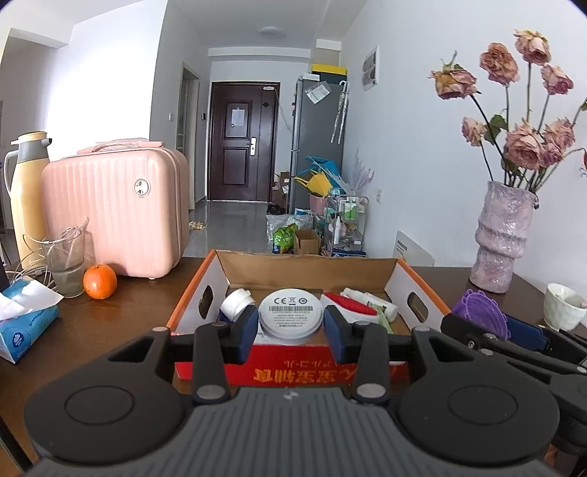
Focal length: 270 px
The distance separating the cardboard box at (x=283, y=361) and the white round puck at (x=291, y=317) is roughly 0.13 m.
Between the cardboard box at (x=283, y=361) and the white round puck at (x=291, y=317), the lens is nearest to the white round puck.
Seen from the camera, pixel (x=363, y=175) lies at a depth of 2.19 m.
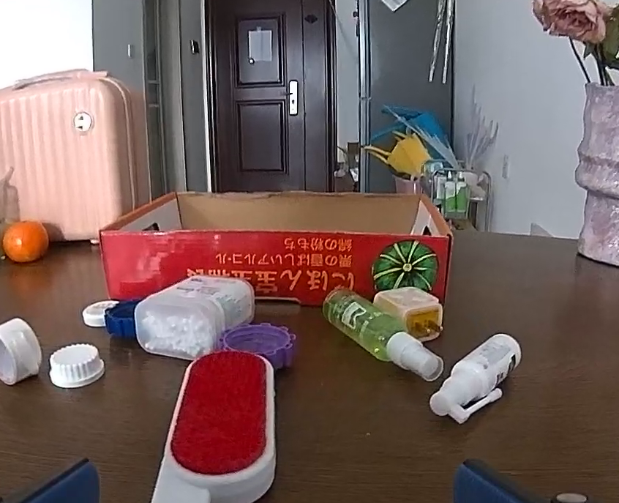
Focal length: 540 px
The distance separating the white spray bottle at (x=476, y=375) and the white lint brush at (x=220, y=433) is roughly 0.16 m.
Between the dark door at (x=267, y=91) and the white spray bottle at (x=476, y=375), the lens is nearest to the white spray bottle.
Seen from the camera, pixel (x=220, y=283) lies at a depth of 0.43 m.
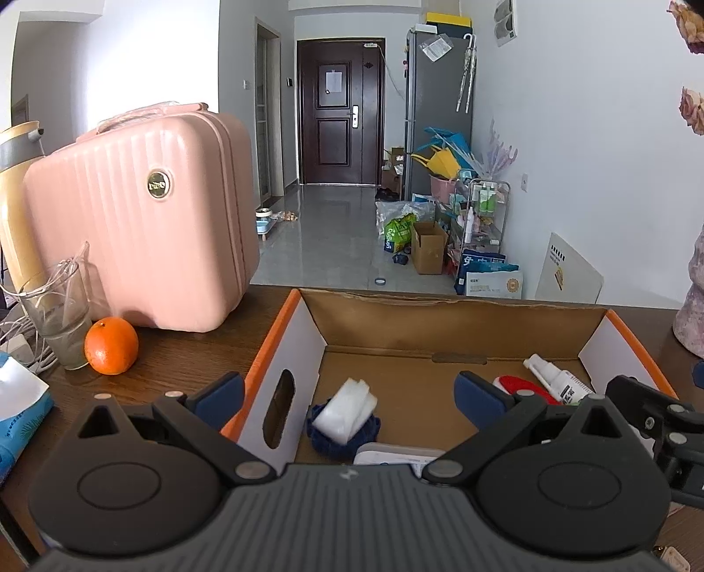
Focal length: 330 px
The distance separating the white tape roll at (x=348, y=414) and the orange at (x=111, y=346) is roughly 0.25 m.
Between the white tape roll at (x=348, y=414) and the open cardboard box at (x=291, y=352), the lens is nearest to the white tape roll.
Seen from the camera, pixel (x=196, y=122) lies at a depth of 0.24 m.
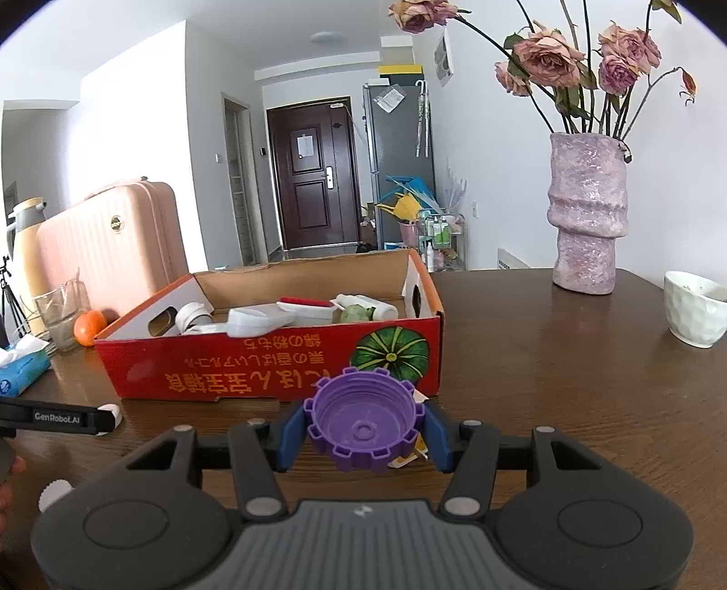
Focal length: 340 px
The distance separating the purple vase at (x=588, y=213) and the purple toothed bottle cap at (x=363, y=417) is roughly 0.44 m.
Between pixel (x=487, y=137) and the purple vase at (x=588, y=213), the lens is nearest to the purple vase at (x=588, y=213).
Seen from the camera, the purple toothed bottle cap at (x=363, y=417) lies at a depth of 0.14 m.
